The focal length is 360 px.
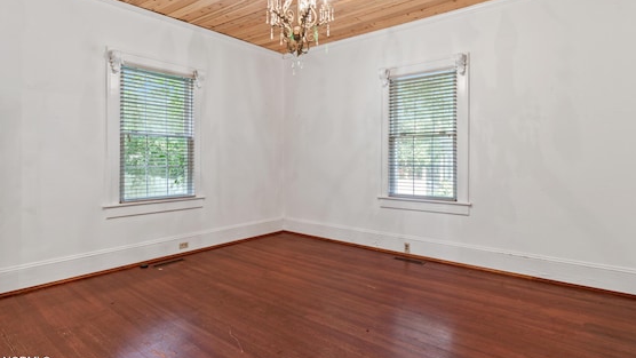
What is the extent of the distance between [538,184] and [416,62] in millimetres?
2087

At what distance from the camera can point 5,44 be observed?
3.44 metres

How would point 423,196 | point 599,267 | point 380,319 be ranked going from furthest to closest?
point 423,196 > point 599,267 > point 380,319

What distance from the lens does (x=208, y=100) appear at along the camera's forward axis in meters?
5.09

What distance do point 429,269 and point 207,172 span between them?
10.6 feet

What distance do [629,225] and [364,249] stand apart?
2.95 m

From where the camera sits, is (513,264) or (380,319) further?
(513,264)

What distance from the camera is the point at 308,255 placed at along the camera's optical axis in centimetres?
476

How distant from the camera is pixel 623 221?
3.31 m

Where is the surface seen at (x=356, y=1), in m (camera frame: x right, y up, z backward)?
(0.44, 2.01, -4.03)

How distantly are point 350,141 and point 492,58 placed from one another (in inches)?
85.3

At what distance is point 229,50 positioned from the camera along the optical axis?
5.33 m

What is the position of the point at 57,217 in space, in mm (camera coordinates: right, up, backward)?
(-2666, -398, -3777)

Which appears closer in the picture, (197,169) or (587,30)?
(587,30)

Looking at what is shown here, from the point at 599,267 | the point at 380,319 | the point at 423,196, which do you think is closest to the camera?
the point at 380,319

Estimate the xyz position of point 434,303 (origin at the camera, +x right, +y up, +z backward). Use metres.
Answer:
(1.04, -1.11, -3.18)

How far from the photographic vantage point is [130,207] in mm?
4310

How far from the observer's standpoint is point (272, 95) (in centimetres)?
605

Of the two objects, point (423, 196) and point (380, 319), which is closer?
point (380, 319)

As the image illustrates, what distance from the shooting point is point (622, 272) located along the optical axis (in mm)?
3313

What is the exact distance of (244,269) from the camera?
4.20 metres

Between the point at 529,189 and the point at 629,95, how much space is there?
123 centimetres

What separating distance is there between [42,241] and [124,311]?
1.38 meters
